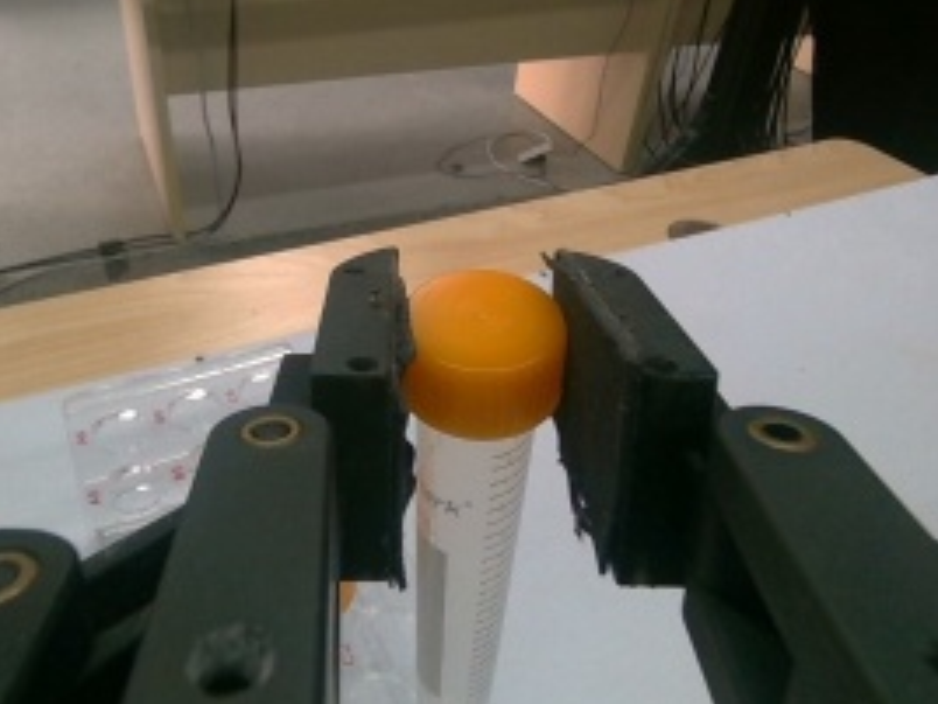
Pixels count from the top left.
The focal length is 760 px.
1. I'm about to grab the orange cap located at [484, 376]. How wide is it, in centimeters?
1.7 cm
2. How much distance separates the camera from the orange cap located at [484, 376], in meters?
0.088 m
